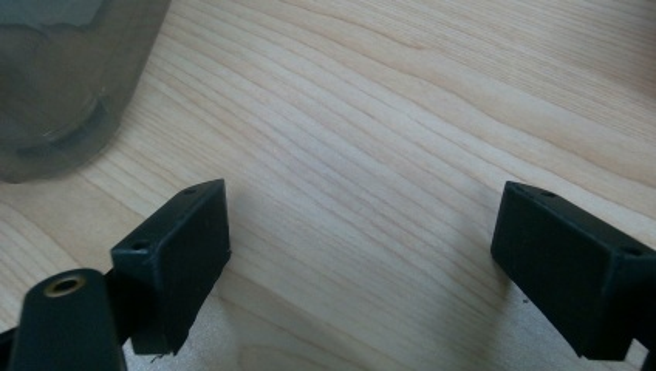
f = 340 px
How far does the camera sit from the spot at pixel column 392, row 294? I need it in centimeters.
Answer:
Measured from the camera, the spot at pixel column 392, row 294 is 9.5cm away.
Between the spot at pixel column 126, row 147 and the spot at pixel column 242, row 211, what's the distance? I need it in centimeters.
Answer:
Straight-line distance, the spot at pixel column 126, row 147 to the spot at pixel column 242, row 211: 5.1cm.
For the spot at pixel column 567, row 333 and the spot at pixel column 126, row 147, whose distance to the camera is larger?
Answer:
Of the spot at pixel column 567, row 333 and the spot at pixel column 126, row 147, the one sitting further away is the spot at pixel column 126, row 147.
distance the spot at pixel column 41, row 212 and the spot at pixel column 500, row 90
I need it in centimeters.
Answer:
The actual distance between the spot at pixel column 41, row 212 and the spot at pixel column 500, row 90 is close to 16.7cm.
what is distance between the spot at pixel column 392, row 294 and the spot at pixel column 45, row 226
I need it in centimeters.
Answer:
The 3D distance between the spot at pixel column 392, row 294 and the spot at pixel column 45, row 226 comes to 10.9cm.
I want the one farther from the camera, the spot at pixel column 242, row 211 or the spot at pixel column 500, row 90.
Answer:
Of the spot at pixel column 242, row 211 and the spot at pixel column 500, row 90, the more remote from the camera is the spot at pixel column 500, row 90.
